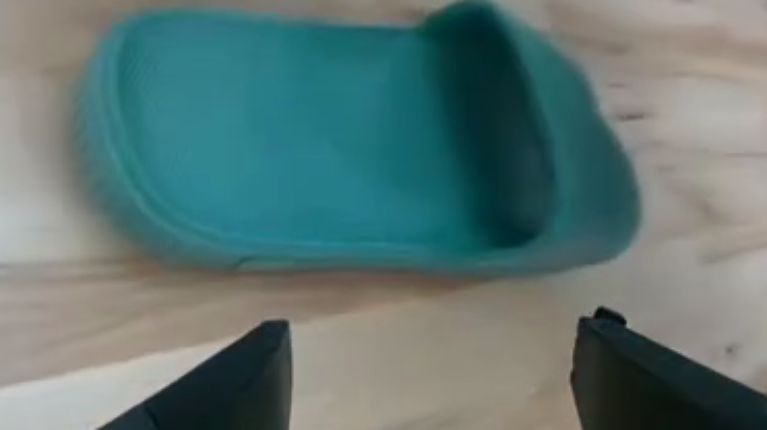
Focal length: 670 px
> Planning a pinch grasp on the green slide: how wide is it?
Around 3.5 in.
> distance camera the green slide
Around 9.0 in.
